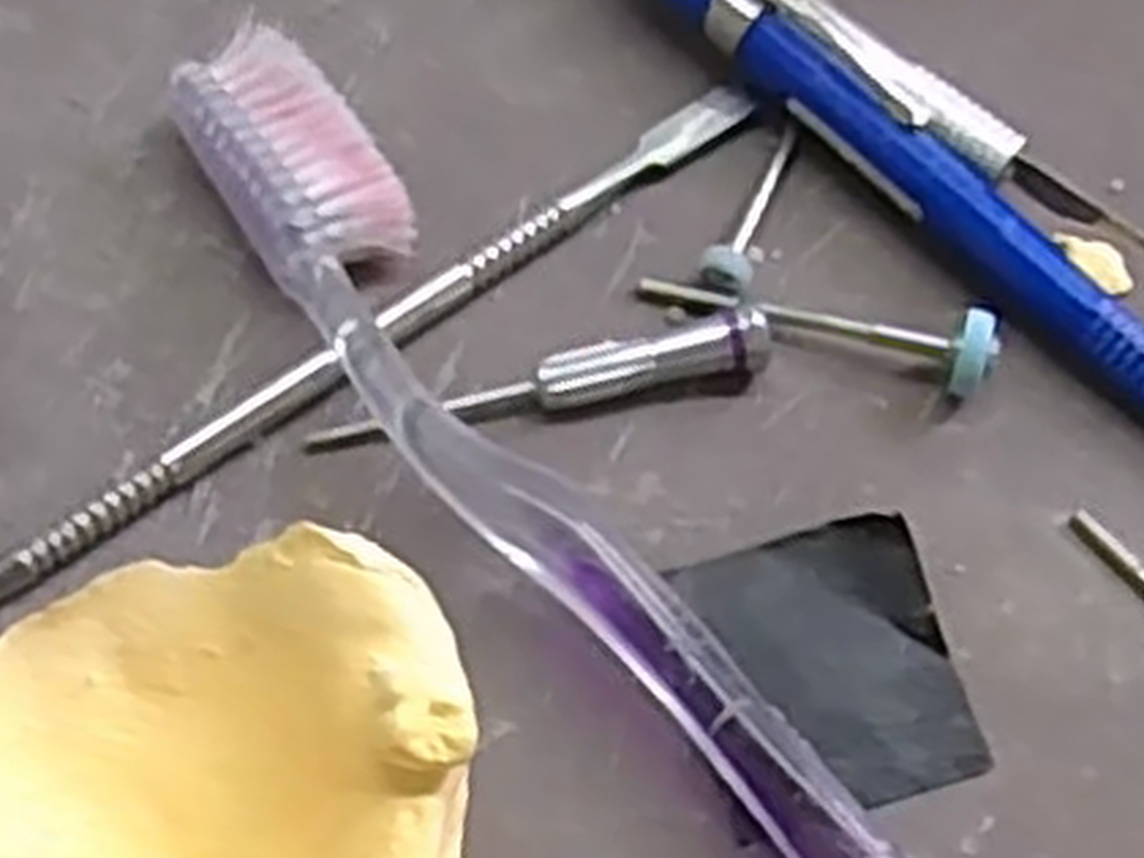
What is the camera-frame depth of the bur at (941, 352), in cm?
21.4
